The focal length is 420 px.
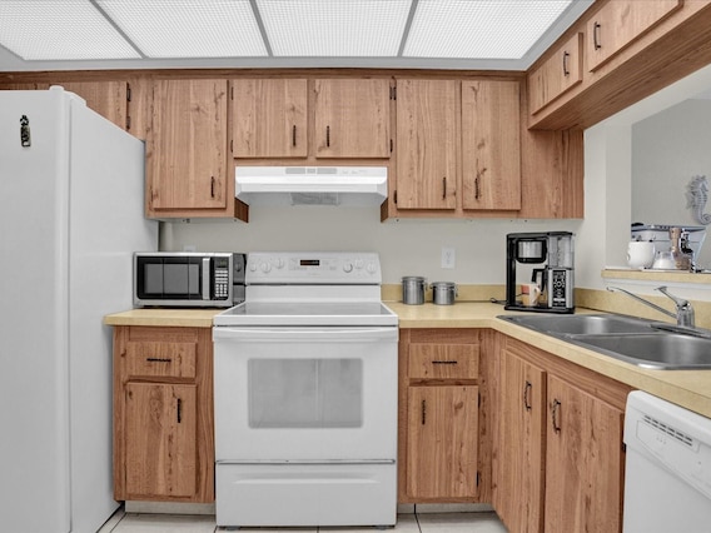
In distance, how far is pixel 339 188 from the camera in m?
2.14

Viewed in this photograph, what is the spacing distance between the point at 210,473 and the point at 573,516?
1.41m

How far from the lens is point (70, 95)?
1584 mm

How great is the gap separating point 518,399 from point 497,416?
234 millimetres

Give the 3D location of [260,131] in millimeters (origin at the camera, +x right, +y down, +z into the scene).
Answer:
(-502, -713, 2196)

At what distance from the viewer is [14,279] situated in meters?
1.54

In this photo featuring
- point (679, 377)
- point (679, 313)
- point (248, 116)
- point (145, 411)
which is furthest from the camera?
point (248, 116)

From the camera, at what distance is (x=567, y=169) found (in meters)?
2.30

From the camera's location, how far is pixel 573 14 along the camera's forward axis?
5.83 feet

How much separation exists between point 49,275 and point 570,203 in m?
2.46

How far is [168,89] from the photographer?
219cm

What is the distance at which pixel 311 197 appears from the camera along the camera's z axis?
229cm

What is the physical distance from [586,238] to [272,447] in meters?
1.92

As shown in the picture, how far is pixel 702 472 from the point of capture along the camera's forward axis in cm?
72

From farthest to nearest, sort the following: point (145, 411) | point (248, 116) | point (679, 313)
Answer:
point (248, 116) → point (145, 411) → point (679, 313)

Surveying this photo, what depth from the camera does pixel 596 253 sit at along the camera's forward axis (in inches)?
86.8

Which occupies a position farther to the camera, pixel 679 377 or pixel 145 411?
pixel 145 411

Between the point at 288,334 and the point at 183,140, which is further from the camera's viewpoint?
the point at 183,140

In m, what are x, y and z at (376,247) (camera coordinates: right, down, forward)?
(0.12, -0.12, 2.54)

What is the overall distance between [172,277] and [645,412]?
6.49 feet

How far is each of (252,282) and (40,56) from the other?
5.12 feet

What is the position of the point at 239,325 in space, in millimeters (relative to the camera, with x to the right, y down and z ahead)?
(-502, 257, 1789)

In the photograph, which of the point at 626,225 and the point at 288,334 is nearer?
the point at 288,334
